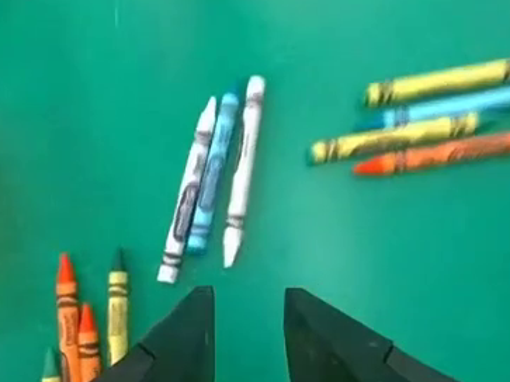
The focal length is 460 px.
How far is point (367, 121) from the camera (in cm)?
21.9
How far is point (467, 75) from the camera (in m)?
0.216
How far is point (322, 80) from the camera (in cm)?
22.7
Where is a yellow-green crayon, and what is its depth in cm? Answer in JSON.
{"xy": [375, 141], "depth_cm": 21.3}
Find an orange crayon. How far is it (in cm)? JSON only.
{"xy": [509, 143], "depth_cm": 20.9}
